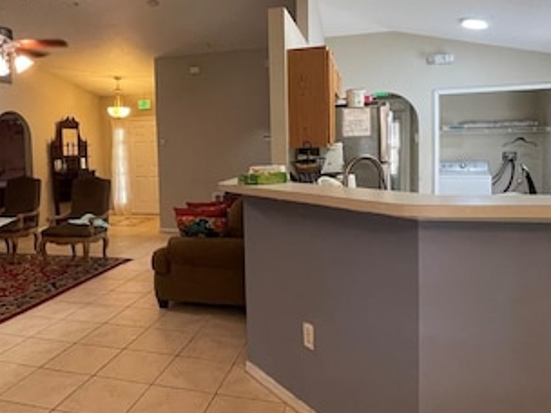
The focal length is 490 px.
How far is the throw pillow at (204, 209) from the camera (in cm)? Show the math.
Opposite edges: (184, 208), (227, 208)
Physical span ≈ 37.6 cm
Apparent span = 227 − 184 = 43 px
Distance from the camera = focal length × physical span / apparent span = 490 × 37.6 / 43 = 428.5 cm
